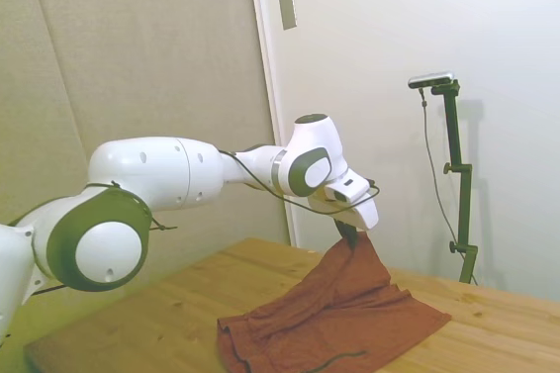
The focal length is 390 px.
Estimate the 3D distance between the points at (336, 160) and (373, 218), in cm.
14.4
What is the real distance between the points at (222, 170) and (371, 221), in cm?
35.8
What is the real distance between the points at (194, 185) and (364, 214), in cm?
37.6
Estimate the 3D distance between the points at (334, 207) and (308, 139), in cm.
19.7
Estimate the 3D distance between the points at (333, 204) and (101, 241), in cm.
53.8
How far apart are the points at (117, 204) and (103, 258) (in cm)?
6.4
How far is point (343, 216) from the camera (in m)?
0.864
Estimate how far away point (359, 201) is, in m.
0.796
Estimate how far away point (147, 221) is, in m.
0.484
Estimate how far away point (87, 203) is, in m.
0.436
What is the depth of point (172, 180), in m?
0.525
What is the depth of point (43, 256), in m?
0.430
